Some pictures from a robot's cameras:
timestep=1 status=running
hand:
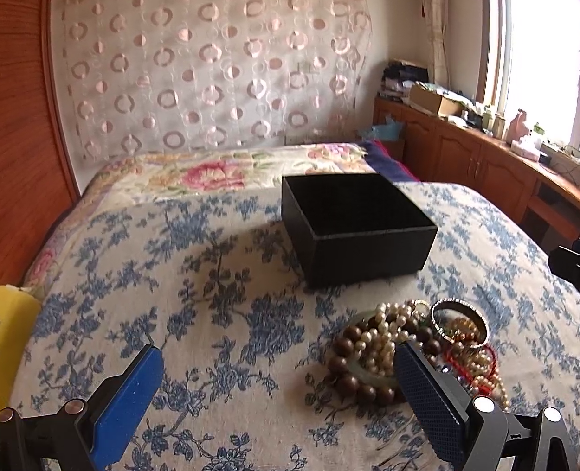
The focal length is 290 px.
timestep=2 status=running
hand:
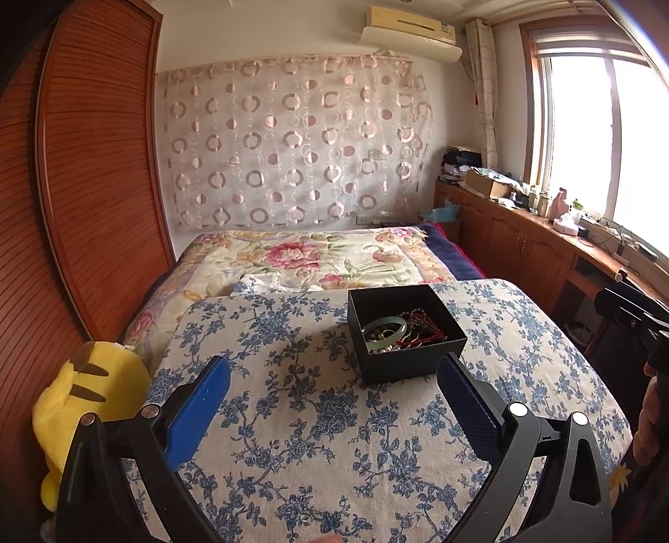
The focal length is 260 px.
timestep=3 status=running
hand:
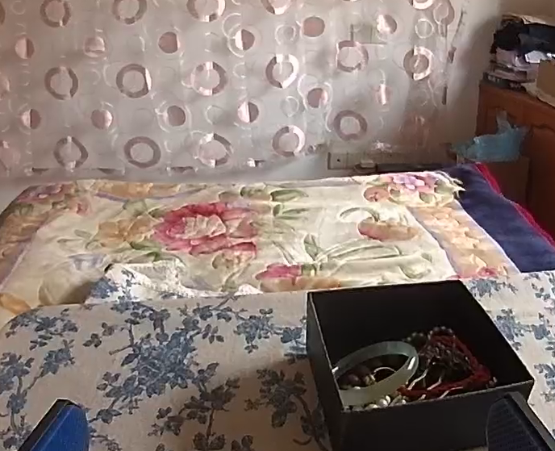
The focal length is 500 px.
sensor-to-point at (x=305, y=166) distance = 230.1 centimetres.
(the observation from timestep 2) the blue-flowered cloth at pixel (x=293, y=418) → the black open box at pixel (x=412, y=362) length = 15.0 centimetres.
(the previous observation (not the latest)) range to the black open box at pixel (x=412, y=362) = 28.0 centimetres.
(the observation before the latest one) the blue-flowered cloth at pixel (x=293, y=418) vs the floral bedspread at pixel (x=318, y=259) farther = The floral bedspread.
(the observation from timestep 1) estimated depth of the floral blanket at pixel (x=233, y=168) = 123.1 centimetres.
